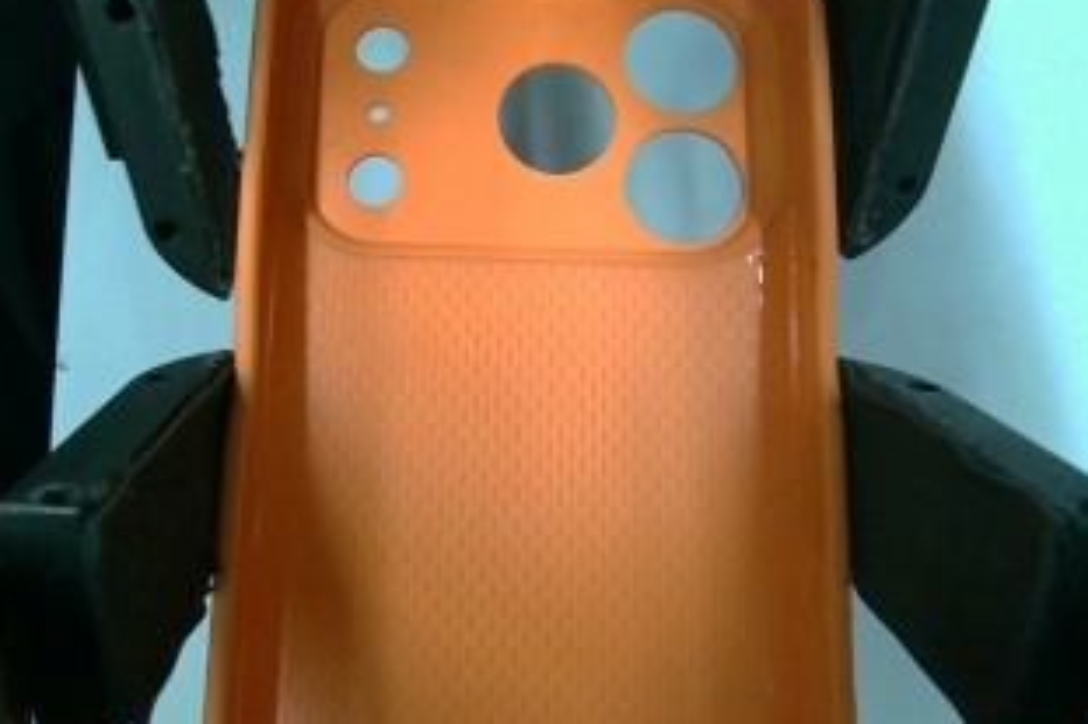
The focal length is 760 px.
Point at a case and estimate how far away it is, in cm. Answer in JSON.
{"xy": [533, 445], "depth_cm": 8.9}
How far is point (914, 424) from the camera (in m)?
0.07
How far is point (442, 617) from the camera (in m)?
0.09
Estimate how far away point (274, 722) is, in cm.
8.6
